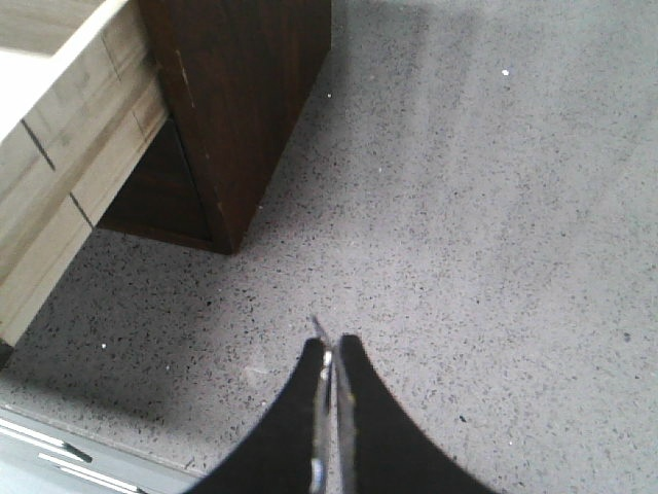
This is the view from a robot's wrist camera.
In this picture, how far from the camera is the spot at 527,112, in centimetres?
42.3

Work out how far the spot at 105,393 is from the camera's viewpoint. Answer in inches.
11.1

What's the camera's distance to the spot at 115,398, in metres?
0.279

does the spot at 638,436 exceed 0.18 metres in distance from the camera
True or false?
true

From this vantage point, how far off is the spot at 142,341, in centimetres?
29.9

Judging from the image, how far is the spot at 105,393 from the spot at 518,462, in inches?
8.8

